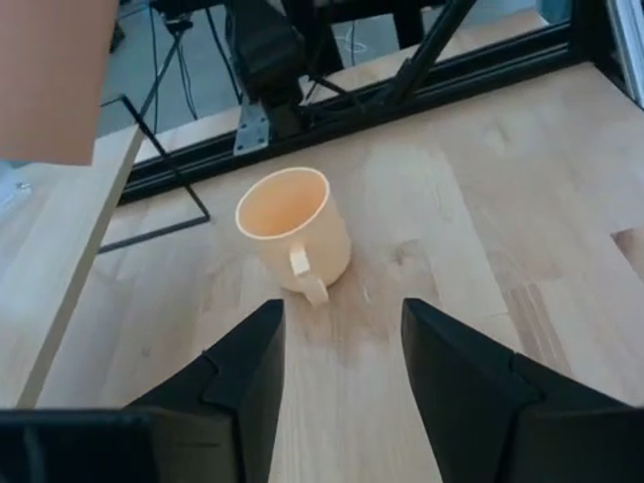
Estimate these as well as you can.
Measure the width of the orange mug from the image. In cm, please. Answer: 7.7 centimeters
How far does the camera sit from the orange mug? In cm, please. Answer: 42.0 centimeters
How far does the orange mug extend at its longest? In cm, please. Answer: 11.4 centimeters
